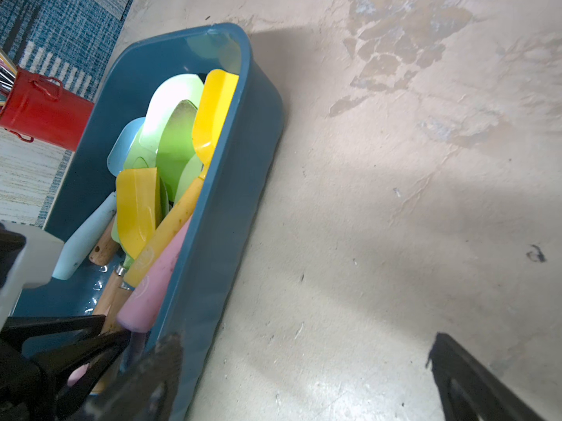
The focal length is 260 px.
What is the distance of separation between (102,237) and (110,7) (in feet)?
1.861

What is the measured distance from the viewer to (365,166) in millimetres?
190

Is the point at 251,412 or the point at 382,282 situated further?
the point at 251,412

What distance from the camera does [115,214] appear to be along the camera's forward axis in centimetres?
34.5

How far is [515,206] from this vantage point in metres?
0.133

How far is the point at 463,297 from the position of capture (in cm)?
14.0

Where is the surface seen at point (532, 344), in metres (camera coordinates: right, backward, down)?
(0.125, -0.120, 0.062)

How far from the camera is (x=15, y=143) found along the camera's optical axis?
1.878 feet

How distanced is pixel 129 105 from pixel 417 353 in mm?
384

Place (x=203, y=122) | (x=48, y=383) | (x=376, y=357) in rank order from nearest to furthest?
(x=376, y=357)
(x=48, y=383)
(x=203, y=122)

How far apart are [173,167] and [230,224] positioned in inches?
5.36

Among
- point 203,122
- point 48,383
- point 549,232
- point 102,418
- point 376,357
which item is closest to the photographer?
point 102,418

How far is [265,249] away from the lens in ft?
0.748

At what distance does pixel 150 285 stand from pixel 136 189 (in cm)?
11.3

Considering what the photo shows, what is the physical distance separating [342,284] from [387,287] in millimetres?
31

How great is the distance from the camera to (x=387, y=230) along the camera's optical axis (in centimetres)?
17.2

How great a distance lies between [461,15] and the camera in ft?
0.560

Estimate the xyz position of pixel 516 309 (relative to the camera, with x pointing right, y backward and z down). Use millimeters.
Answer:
(122, -126, 48)

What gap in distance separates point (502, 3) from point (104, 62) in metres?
0.759

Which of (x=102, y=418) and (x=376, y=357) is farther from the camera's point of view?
(x=376, y=357)

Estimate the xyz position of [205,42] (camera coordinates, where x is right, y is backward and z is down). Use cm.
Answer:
(-6.4, -23.2, -13.5)

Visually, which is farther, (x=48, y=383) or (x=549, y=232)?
(x=48, y=383)

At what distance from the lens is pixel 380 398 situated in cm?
15.5
